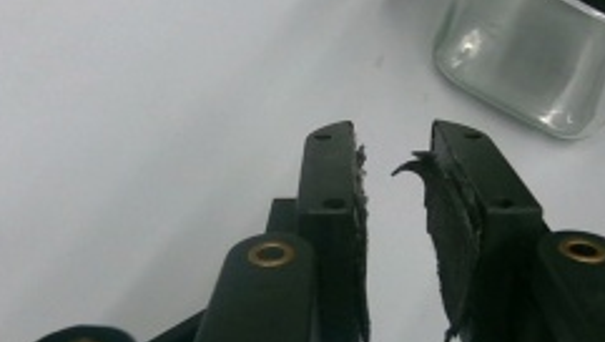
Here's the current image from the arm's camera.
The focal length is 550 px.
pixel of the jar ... (x=561, y=51)
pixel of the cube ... No cube in this image.
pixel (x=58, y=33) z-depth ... 21 cm.
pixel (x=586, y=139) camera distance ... 21 cm.
